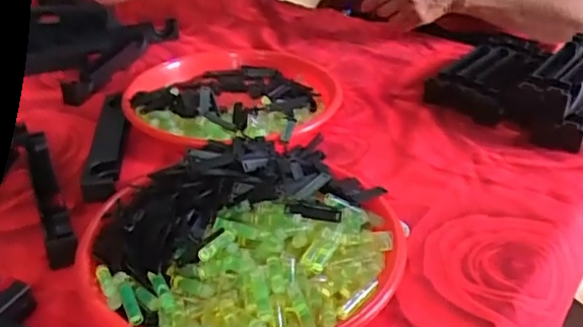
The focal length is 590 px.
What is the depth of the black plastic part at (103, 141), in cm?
62.5
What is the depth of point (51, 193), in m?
0.541
